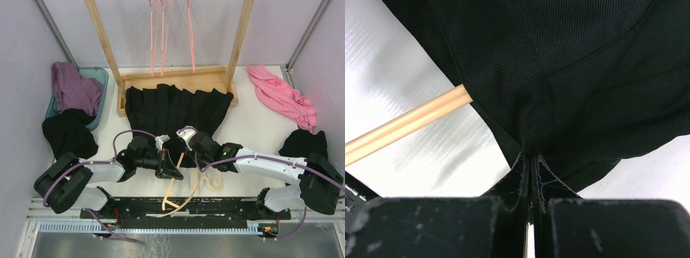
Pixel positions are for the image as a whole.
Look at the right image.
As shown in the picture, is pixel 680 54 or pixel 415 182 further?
pixel 415 182

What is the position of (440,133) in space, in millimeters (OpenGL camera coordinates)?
(-67, -4, -211)

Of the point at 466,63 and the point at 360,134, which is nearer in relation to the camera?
the point at 466,63

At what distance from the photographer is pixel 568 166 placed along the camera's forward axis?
20.1 centimetres

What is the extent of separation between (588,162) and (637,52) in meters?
0.099

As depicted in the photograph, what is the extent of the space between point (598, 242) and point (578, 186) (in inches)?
7.65

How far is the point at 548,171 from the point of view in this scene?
10.6cm

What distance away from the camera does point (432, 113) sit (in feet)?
0.360

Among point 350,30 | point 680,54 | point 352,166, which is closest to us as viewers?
point 680,54

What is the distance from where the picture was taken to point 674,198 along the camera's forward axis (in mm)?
226

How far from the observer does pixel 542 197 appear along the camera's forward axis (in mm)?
77

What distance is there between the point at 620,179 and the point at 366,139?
20.8 centimetres

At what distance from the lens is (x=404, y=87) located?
0.664 ft

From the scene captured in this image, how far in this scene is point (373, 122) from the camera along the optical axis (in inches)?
8.21

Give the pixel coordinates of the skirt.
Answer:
(607, 70)

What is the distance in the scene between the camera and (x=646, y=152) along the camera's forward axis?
0.639 feet

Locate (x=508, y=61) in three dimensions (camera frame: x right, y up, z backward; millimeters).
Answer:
(-5, 35, -120)

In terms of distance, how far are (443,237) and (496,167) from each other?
0.614 ft
